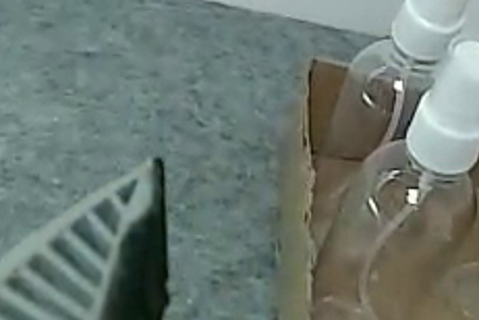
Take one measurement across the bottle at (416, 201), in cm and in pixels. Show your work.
Physical span ≈ 4.0 cm
Edges: (362, 170), (467, 230)
Apparent span = √((467 - 362)² + (230 - 170)²) = 121 px
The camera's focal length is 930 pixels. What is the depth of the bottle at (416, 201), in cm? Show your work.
Depth = focal length · physical span / apparent span = 930 · 4.0 / 121 = 30.7 cm
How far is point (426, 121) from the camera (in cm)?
29.2
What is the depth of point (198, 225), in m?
0.40
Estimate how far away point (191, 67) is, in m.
0.48
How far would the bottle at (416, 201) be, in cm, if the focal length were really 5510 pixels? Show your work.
Depth = focal length · physical span / apparent span = 5510 · 4.0 / 121 = 182.1 cm
